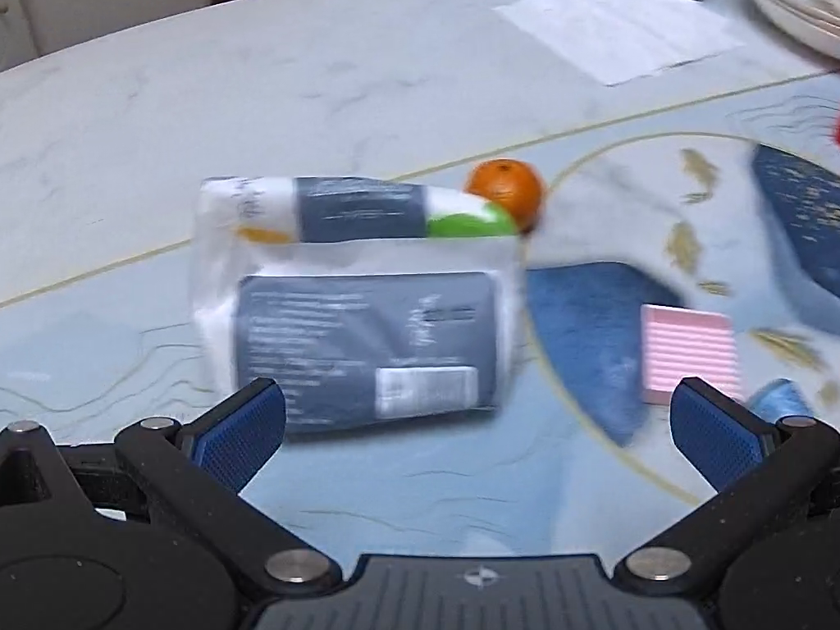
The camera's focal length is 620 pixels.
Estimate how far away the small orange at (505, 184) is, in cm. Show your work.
True span ~ 3.5 cm
Opposite edges: (479, 164), (540, 210)
Span in pixels = sqrt((540 - 479)**2 + (210 - 164)**2) = 76 px
Depth = focal length * true span / span in pixels = 620 * 3.5 / 76 = 28.6 cm
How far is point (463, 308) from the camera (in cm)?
21.6
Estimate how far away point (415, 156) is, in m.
0.335
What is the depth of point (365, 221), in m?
0.209
